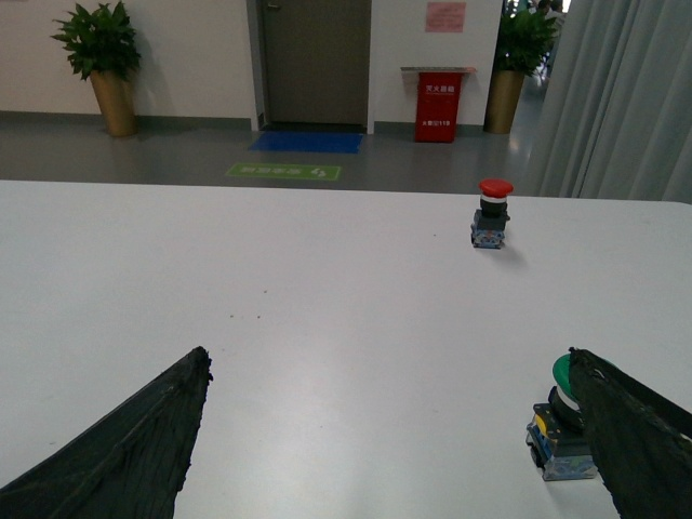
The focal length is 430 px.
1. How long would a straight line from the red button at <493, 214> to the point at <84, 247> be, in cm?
About 47.5 cm.
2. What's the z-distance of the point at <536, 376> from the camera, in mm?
About 331 mm.
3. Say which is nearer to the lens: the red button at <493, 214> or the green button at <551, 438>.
The green button.
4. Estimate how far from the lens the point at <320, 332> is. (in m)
About 0.373 m.
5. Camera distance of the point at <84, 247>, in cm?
About 50.2 cm.
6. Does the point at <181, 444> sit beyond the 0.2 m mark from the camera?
No.
